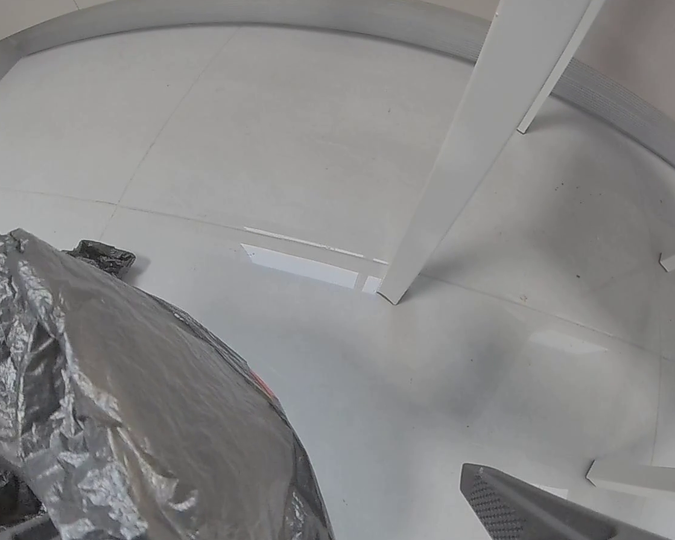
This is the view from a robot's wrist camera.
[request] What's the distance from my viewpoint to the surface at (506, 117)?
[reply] 115 mm.
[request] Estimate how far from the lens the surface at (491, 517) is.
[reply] 66 mm.
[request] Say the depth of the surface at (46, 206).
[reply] 364 mm.
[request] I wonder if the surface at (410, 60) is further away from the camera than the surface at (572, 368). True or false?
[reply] True.
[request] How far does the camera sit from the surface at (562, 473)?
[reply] 268 mm.
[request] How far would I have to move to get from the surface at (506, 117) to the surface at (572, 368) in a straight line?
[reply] 342 mm.
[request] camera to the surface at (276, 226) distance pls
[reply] 362 mm.
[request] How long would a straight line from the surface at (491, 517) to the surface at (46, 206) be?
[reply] 602 mm.
